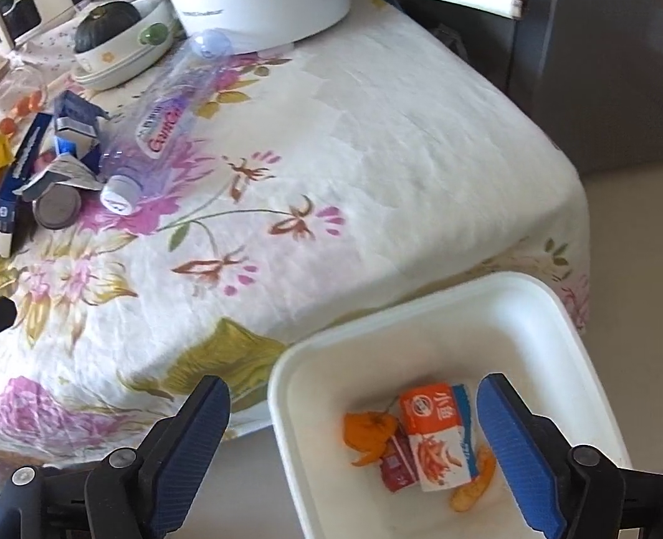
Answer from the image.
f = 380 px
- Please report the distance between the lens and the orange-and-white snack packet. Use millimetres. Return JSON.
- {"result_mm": 399}
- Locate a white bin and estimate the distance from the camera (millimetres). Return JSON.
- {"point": [564, 328], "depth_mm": 240}
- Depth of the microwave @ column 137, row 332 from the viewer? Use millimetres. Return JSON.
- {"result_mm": null}
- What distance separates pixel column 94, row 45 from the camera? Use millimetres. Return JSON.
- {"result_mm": 382}
